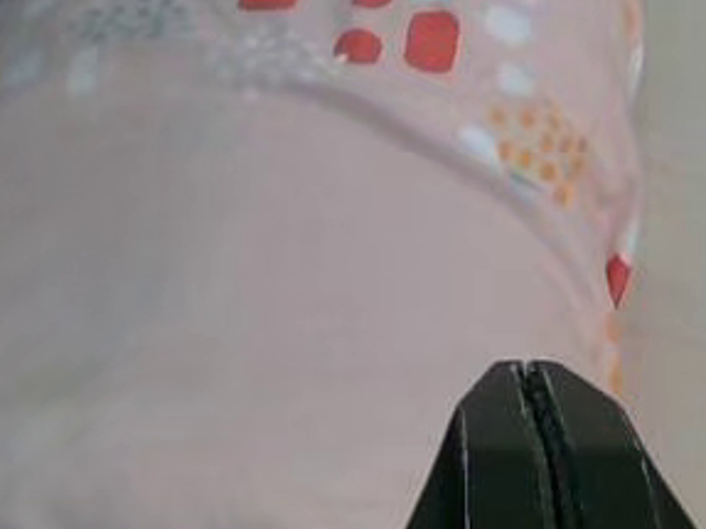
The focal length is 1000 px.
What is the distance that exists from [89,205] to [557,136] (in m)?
0.193

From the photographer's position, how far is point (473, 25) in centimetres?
45.1

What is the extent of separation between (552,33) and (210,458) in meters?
0.262

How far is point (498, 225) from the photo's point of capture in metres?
0.383

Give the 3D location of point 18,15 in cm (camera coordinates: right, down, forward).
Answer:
(-16.2, -12.1, 50.5)

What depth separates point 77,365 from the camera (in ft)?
1.115

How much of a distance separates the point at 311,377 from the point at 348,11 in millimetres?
196

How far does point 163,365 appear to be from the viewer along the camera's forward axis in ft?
1.099

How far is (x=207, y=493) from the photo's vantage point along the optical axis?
1.007 feet

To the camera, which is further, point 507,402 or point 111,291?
point 111,291

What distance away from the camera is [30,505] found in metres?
0.316

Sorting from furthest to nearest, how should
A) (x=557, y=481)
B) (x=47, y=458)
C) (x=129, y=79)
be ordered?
1. (x=129, y=79)
2. (x=47, y=458)
3. (x=557, y=481)

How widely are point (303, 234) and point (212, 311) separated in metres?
0.046

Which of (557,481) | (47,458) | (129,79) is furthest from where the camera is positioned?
(129,79)

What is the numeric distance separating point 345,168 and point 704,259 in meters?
0.190

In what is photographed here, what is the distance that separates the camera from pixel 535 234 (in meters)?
0.386

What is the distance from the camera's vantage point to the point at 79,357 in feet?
1.119

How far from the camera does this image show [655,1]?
1.982 ft

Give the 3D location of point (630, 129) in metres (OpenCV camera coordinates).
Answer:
(0.132, -0.064, 0.466)

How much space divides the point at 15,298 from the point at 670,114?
0.349m

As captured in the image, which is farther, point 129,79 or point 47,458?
point 129,79

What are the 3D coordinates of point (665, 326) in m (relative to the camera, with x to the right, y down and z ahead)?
(0.142, 0.028, 0.445)

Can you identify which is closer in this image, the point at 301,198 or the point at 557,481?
the point at 557,481
